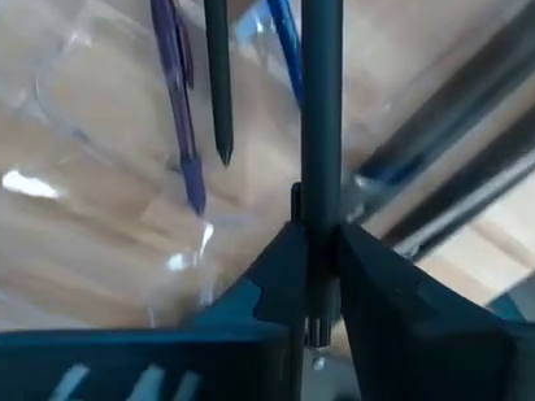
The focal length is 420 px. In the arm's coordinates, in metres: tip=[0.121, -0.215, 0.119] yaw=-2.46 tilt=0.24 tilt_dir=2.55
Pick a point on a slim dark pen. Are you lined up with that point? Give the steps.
Slim dark pen: at (169, 30)
Going straight down, the gripper lands at: (289, 70)
Gap right in the image ≈ -0.057 m
Gap up in the image ≈ 0.020 m
Image right, in the arm's axes = (cos(yaw), sin(yaw)) = (cos(-2.46), sin(-2.46)) = (-0.777, -0.630)
Image up, in the arm's axes = (-sin(yaw), cos(yaw)) = (0.630, -0.777)
Move = gap right × image right + gap up × image up = -0.057 × (-0.777, -0.630) + 0.020 × (0.630, -0.777) = (0.057, 0.020) m
Goal = tip + move = (0.121, -0.215) + (0.057, 0.020) = (0.178, -0.195) m
Length of the move = √(0.057² + 0.020²) = 0.060 m
Lined up (within 0.02 m)? 0.060 ≥ 0.02, so no
